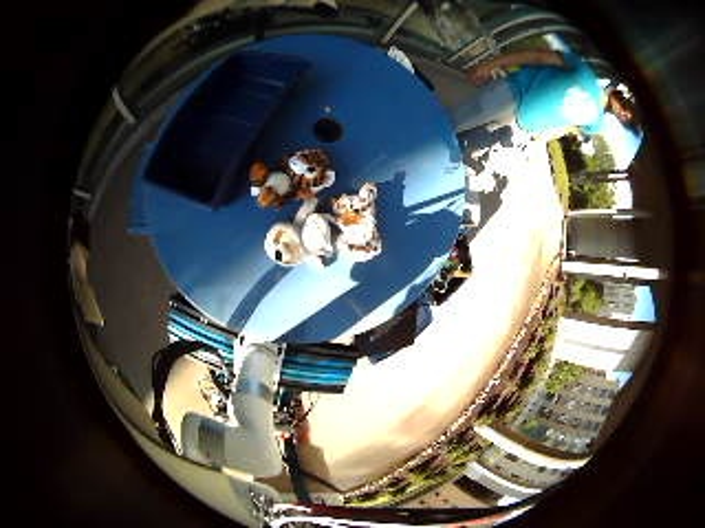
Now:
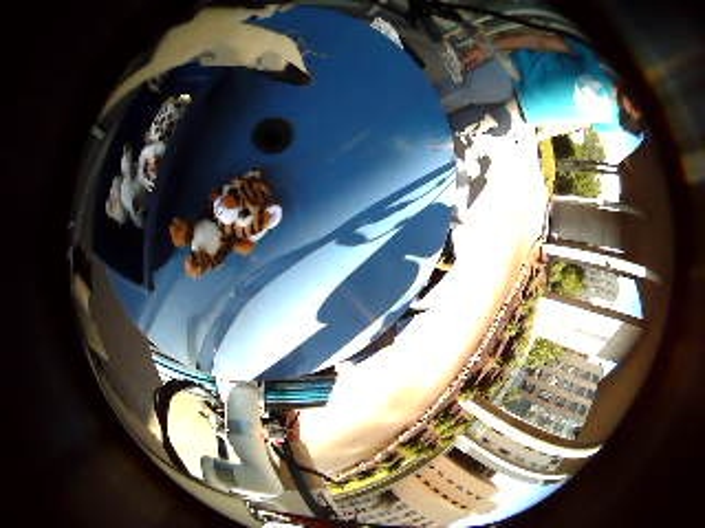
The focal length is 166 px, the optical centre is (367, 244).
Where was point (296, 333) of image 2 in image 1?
[329, 288]
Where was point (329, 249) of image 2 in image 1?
hidden
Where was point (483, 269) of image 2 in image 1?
[501, 285]
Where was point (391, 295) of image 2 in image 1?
[414, 268]
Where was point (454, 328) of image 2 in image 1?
[473, 346]
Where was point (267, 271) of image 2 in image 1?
hidden
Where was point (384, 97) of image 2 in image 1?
[404, 113]
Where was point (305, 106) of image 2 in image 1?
[349, 115]
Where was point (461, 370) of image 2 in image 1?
[479, 394]
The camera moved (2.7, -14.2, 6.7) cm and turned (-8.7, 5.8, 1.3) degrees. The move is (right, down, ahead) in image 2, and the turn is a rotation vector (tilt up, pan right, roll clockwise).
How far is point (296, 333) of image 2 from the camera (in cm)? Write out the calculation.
In image 1: (329, 288)
Lens distortion: too large to triangulate
Depth ≈ 31.4 cm
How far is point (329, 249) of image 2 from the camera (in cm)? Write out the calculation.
In image 1: hidden, so can't triangulate
Depth ≈ 32.4 cm
